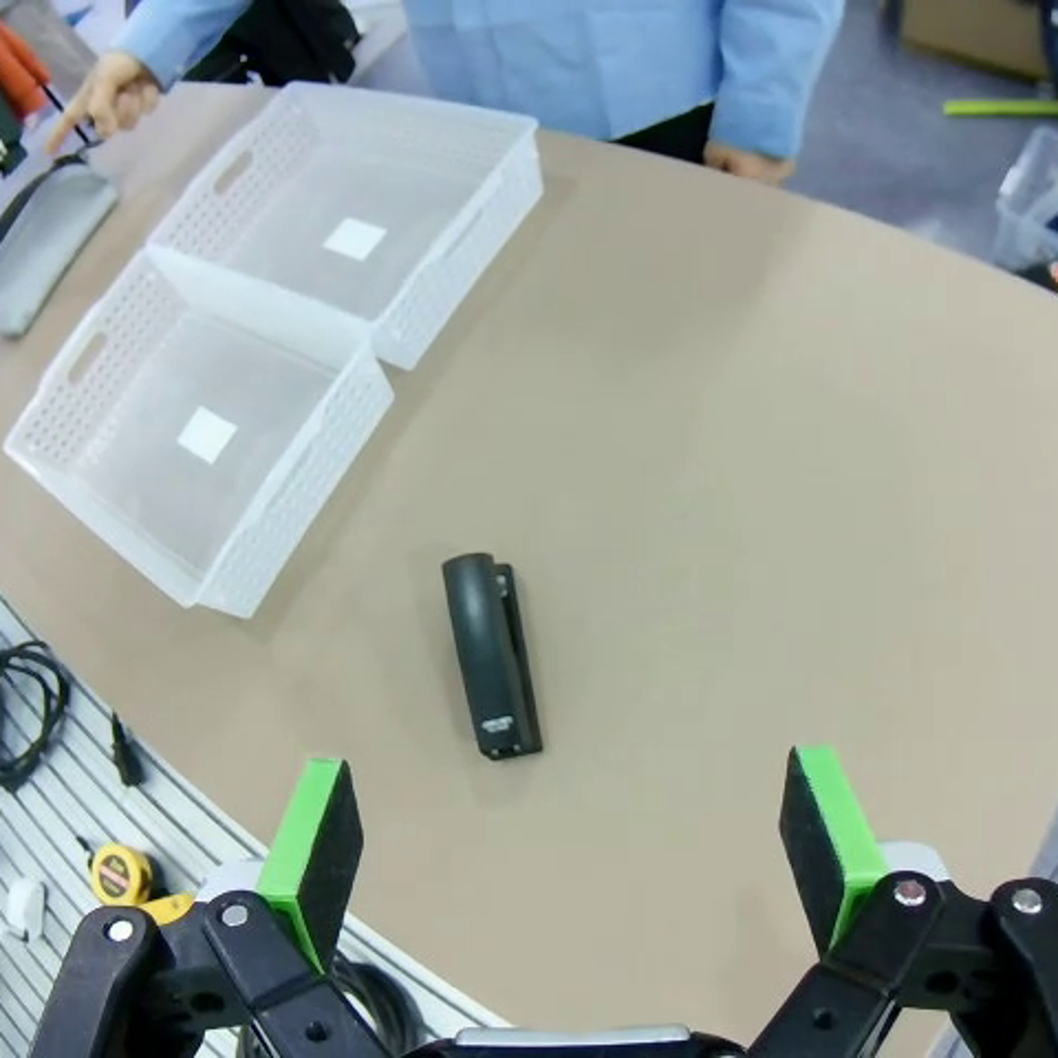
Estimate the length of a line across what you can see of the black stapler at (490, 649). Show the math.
True span ≈ 11.7 cm
Endpoints: (474, 554), (509, 756)
Apparent span = sqrt((509 - 474)^2 + (756 - 554)^2) = 205 px
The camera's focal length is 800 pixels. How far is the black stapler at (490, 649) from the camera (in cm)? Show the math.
Depth = focal length * true span / apparent span = 800 * 11.7 / 205 = 45.7 cm
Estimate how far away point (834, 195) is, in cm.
167.4
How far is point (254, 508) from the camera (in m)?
0.476
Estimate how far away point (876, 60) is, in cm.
181.6
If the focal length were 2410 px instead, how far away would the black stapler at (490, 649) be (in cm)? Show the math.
Depth = focal length * true span / apparent span = 2410 * 11.7 / 205 = 137.5 cm
